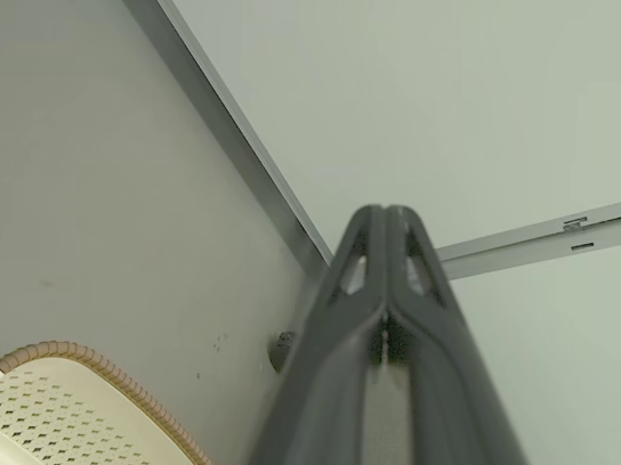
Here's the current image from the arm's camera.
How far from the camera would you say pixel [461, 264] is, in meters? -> 0.965 m
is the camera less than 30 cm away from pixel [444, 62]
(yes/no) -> No
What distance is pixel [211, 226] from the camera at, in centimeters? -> 91.5 cm
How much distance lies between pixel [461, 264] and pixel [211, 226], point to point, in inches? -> 17.0 in
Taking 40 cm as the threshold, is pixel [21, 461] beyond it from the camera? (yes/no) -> Yes
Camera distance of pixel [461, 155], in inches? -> 33.1 in
